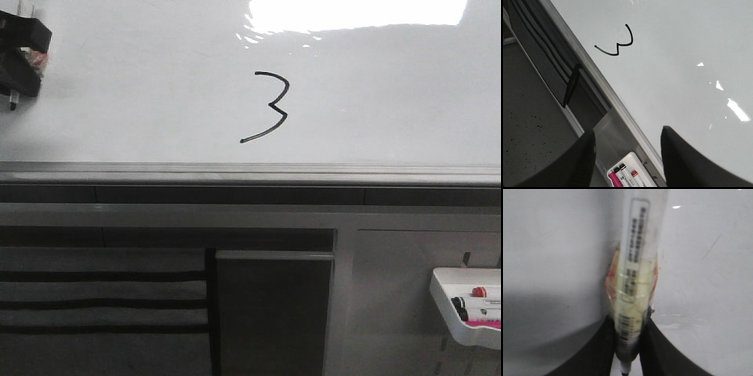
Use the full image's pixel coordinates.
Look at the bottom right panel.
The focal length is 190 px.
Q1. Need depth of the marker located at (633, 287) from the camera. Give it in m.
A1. Close to 0.098 metres.

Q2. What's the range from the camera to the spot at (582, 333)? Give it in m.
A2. I'd say 0.120 metres.

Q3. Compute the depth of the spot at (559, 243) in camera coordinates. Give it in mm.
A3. Its depth is about 94 millimetres.

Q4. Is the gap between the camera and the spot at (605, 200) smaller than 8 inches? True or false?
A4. True

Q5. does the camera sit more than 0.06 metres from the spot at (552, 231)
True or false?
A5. True

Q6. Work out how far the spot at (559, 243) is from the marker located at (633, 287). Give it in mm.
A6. I get 42 millimetres.

